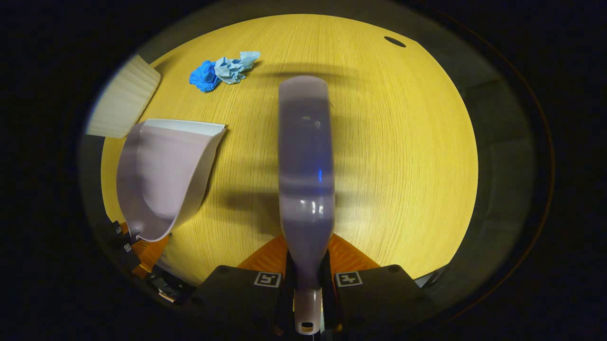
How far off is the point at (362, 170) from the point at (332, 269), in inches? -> Best guess: 4.1 inches.
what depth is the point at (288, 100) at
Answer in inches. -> The depth is 3.3 inches.
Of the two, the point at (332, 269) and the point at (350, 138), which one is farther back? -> The point at (350, 138) lies farther out.
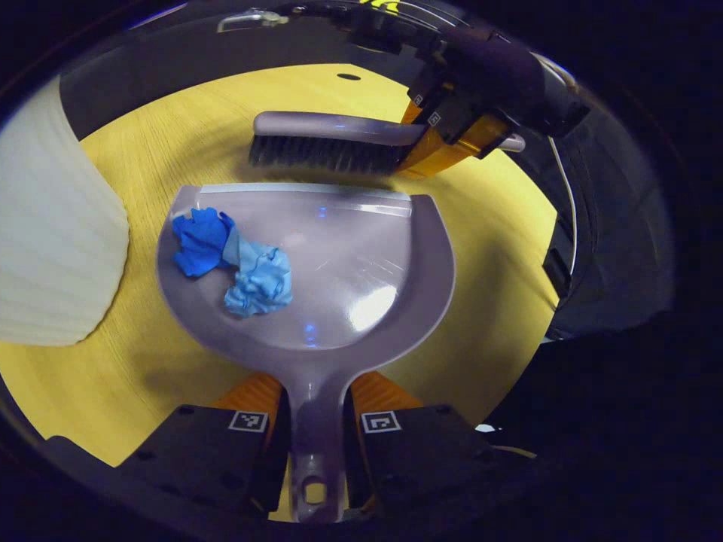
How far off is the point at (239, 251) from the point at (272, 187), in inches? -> Best guess: 2.5 inches.
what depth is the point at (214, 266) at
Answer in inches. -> The depth is 5.5 inches.
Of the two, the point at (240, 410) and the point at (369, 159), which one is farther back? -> The point at (369, 159) lies farther out.
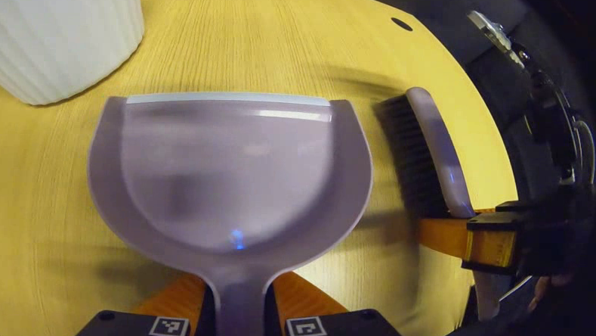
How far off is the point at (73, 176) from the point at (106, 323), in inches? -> Best guess: 6.3 inches.
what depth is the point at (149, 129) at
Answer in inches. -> The depth is 5.8 inches.
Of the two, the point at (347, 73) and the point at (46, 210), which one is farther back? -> The point at (347, 73) lies farther out.
